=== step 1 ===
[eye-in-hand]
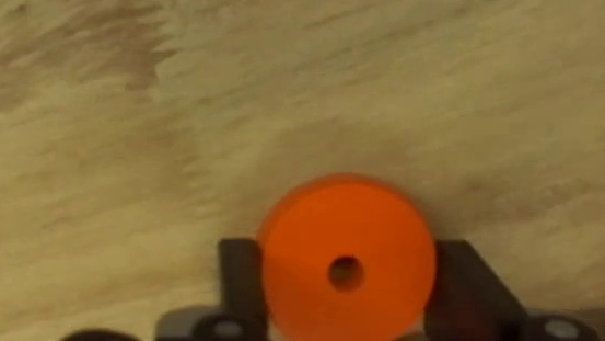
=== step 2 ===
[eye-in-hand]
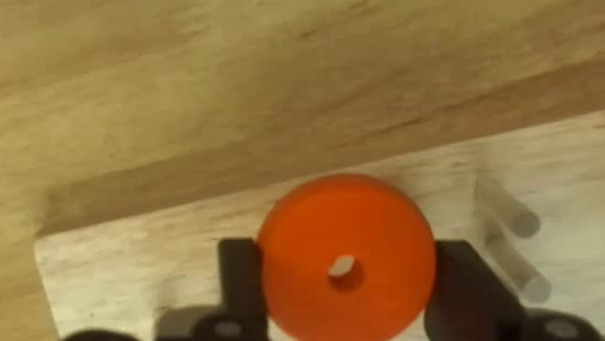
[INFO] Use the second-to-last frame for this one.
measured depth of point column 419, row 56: 17.2cm.
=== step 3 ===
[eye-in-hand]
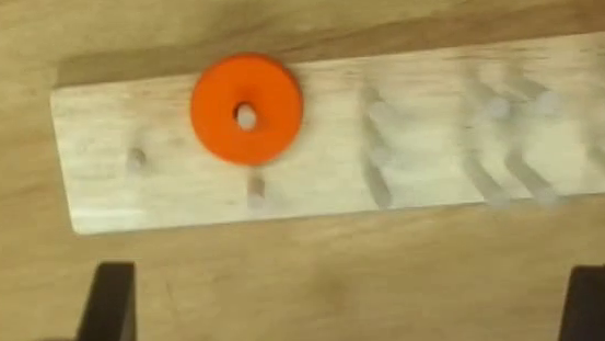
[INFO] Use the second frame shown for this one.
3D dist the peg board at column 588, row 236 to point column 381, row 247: 6.3cm.
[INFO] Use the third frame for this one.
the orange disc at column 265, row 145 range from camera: 26.5cm.
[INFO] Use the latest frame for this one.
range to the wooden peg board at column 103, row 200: 28.2cm.
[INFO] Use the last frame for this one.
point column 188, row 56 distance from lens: 27.9cm.
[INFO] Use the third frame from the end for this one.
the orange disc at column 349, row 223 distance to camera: 16.6cm.
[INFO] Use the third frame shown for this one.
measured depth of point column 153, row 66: 27.9cm.
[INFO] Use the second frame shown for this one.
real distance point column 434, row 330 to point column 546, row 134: 5.6cm.
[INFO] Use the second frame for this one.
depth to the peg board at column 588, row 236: 20.4cm.
